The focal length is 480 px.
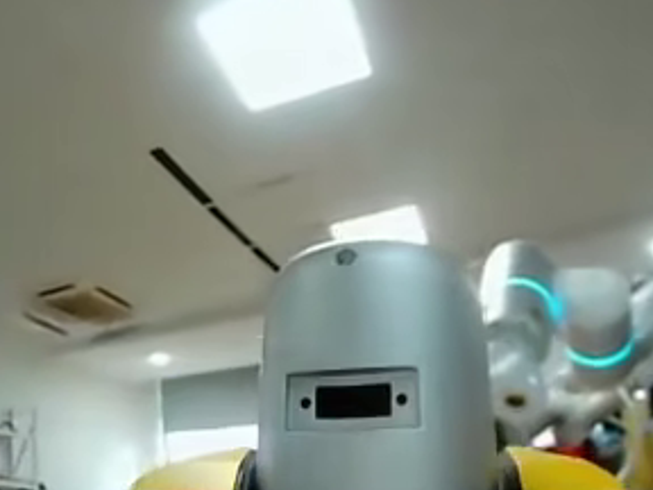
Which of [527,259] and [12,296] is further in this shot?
[12,296]

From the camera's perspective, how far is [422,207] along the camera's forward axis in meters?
3.21

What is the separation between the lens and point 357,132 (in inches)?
98.28

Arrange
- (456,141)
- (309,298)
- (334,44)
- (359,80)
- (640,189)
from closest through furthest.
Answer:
(309,298), (334,44), (359,80), (456,141), (640,189)

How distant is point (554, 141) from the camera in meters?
2.65

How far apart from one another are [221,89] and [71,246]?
1.77 meters

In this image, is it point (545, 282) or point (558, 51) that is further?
point (558, 51)

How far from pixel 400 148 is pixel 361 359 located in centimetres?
264.9

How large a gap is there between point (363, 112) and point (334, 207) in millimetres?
869

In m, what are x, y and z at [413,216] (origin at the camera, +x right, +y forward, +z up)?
(0.601, 3.281, 0.196)

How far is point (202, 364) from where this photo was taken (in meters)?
5.30

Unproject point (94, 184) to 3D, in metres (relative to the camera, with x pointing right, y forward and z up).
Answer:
(-1.364, 2.561, 0.344)

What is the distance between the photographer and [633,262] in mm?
4316

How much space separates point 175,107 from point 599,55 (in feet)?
7.01

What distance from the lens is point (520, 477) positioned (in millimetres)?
83

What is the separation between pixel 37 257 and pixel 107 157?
132.9 cm

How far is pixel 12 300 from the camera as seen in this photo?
11.973ft

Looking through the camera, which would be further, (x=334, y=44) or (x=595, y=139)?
(x=595, y=139)

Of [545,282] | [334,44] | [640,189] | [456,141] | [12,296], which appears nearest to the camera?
[545,282]

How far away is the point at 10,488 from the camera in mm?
3436

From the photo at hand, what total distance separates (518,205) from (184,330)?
320.1cm

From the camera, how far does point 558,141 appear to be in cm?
265.5

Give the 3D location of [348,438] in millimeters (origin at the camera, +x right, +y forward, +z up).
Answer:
(3, 80, -34)
